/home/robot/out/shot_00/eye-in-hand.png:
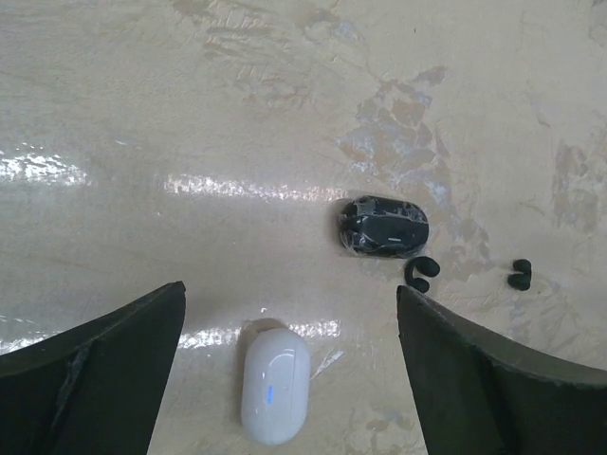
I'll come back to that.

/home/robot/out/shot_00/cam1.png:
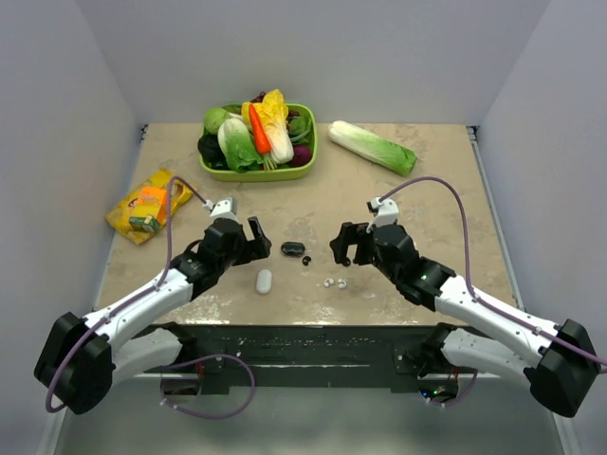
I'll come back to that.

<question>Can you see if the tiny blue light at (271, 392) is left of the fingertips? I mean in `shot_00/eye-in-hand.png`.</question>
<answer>Yes.</answer>
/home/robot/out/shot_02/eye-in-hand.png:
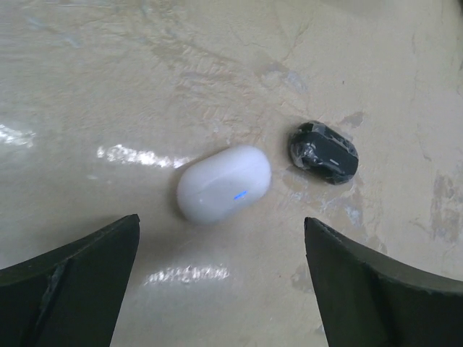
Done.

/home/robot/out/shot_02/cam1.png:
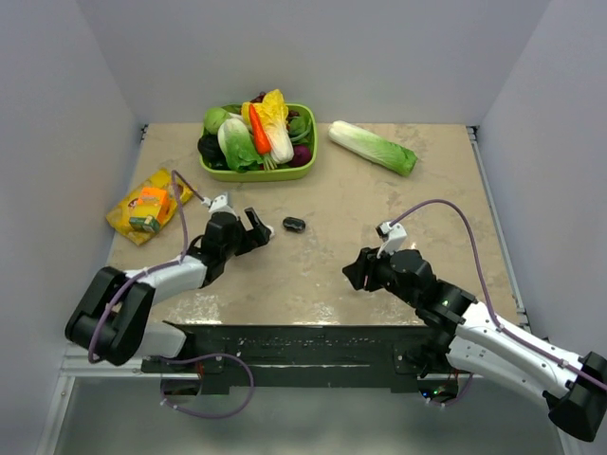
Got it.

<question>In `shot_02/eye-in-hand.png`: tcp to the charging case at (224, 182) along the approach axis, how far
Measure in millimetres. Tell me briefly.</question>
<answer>30 mm ahead.</answer>
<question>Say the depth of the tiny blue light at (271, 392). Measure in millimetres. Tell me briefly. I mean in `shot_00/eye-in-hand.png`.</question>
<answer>207 mm from the camera.</answer>
